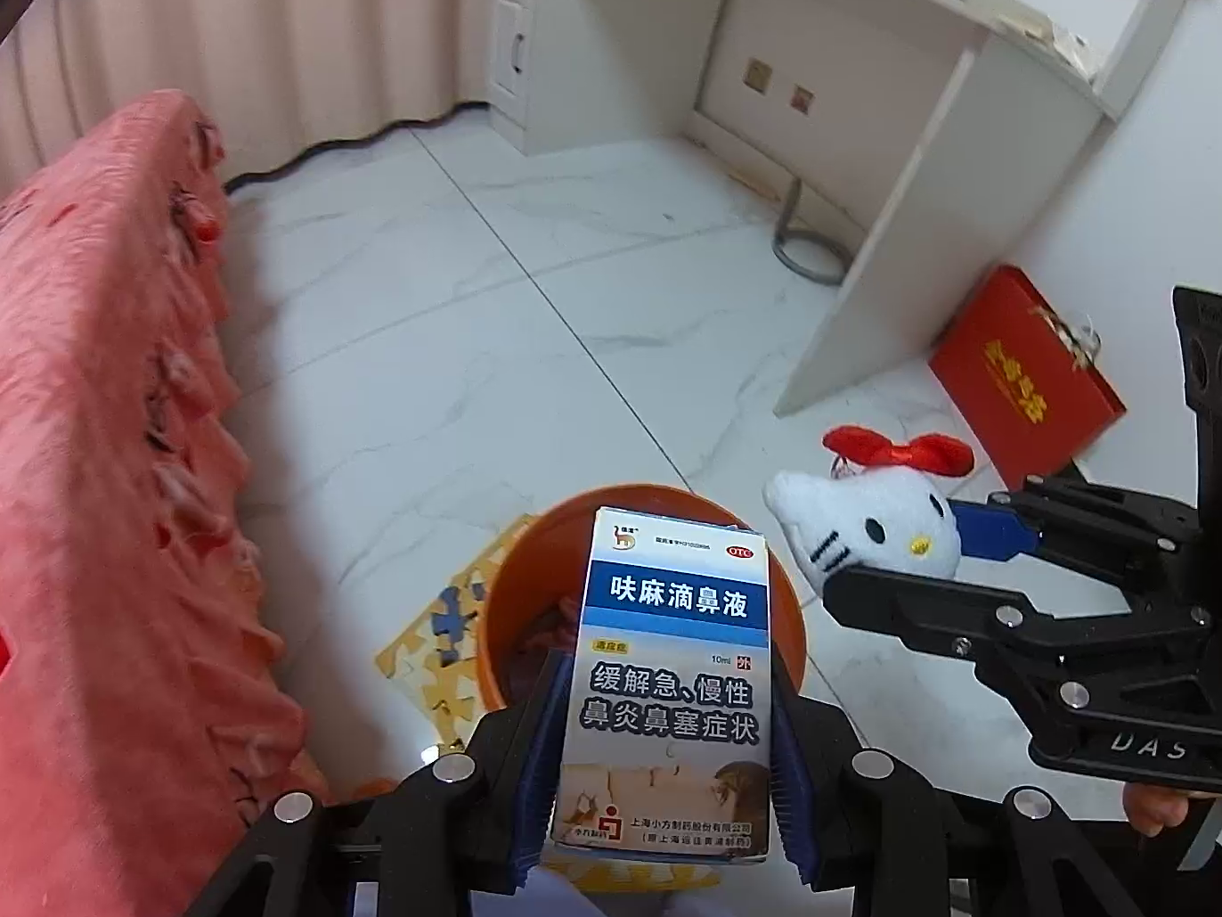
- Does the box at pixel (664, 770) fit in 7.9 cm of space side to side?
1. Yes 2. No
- 1
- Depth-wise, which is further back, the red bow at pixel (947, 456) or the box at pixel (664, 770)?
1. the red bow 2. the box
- 1
